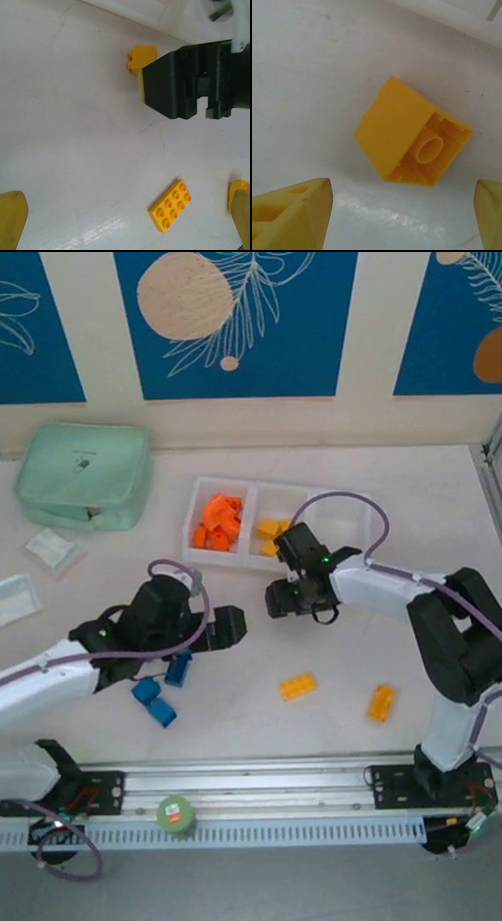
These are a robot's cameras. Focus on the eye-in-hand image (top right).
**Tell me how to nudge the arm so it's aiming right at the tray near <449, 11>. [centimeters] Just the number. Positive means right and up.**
(1.4, 6.6)

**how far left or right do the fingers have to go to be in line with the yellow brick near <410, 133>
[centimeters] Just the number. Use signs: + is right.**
0.2

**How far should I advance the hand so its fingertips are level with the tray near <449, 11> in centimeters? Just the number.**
0.9

